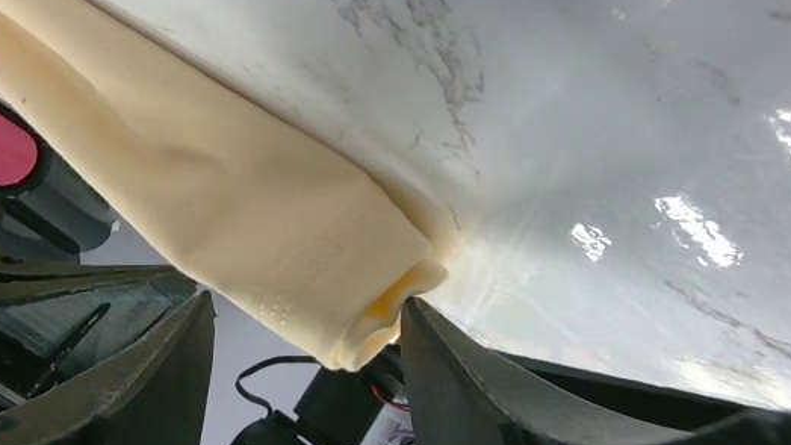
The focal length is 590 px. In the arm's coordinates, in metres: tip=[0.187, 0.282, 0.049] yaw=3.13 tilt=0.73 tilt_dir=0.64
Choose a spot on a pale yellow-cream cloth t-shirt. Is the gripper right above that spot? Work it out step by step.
Pale yellow-cream cloth t-shirt: at (266, 215)
Where the gripper would land: (315, 293)
Offset right in the picture ≈ -0.022 m
Offset up in the picture ≈ -0.001 m
Picture right, in the arm's axes = (cos(yaw), sin(yaw)) = (cos(3.13), sin(3.13)) = (-1.000, 0.012)
Picture up, in the arm's axes = (-sin(yaw), cos(yaw)) = (-0.012, -1.000)
Move = offset right · picture right + offset up · picture up = -0.022 · (-1.000, 0.012) + (-0.001) · (-0.012, -1.000) = (0.022, 0.001) m
New position = tip + move = (0.187, 0.282) + (0.022, 0.001) = (0.209, 0.283) m
Distance to move = √(0.022² + 0.001²) = 0.022 m
Lined up (within 0.02 m)? 0.022 ≥ 0.02, so no
